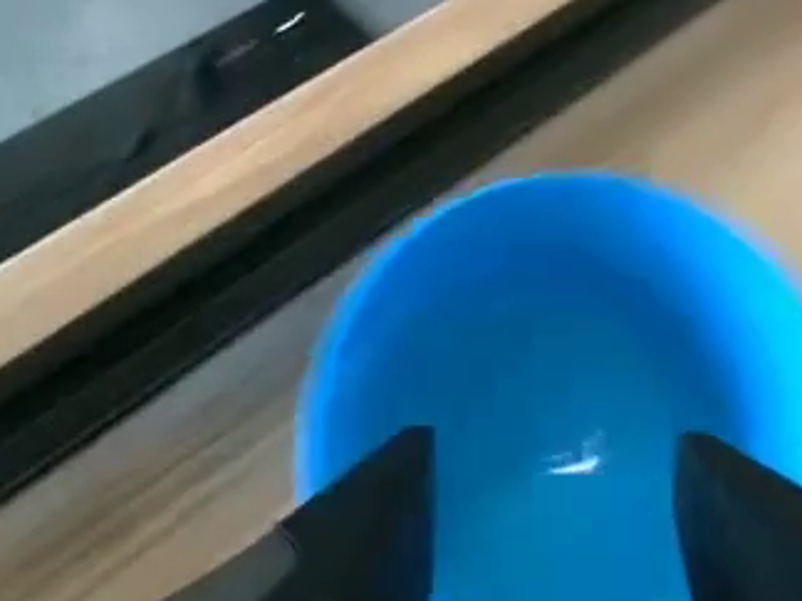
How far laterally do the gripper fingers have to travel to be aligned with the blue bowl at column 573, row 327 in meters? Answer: right: 0.006 meters
